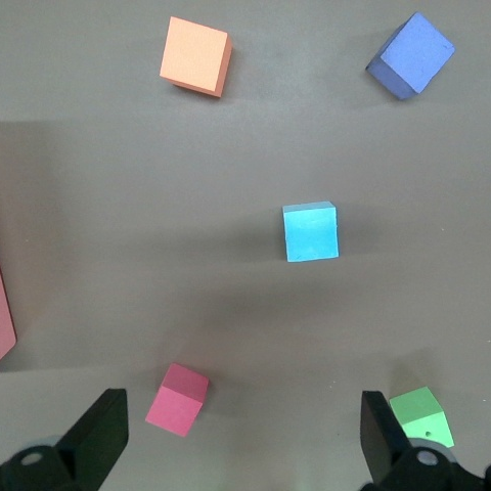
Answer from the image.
> How far forward of the tool tip is the blue block at column 416, row 51, along the tool axis?
A: 0.178 m
B: 0.275 m
B
> Need to align with the blue block at column 416, row 51: what's my horizontal and vertical correction?
A: right 0.164 m, up 0.249 m
B: left 0.164 m, down 0.249 m
C: right 0.164 m, down 0.249 m
D: left 0.164 m, up 0.249 m
A
